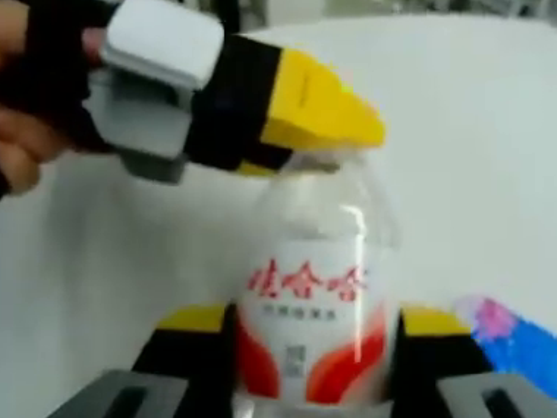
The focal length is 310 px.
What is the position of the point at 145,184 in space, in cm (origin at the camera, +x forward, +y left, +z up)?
(21.8, 9.9, 1.6)

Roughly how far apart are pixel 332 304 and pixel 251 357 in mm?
28

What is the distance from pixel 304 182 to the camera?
94mm

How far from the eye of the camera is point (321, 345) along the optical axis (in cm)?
7.7

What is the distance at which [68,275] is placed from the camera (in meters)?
0.172

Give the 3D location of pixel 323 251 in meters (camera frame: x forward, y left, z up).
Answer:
(0.088, -0.013, -0.012)

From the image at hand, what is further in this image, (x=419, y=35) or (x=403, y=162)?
(x=419, y=35)

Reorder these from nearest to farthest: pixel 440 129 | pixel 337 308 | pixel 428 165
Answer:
pixel 337 308 → pixel 428 165 → pixel 440 129

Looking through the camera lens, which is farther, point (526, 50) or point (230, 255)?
point (526, 50)

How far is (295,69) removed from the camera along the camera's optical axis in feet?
0.248

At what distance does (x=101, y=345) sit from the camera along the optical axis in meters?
0.146

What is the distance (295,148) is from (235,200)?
4.92 inches

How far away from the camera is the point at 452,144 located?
22.8 centimetres

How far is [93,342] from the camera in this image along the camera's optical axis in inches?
5.77

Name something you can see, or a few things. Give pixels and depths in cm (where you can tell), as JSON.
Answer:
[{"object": "clear plastic water bottle", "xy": [302, 288]}, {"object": "table", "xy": [529, 178], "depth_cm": 19.9}, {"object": "blue plastic packet", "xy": [541, 376]}]

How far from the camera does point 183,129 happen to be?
7.6 cm

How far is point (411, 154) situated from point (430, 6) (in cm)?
299.9

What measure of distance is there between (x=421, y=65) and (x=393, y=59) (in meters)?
0.035
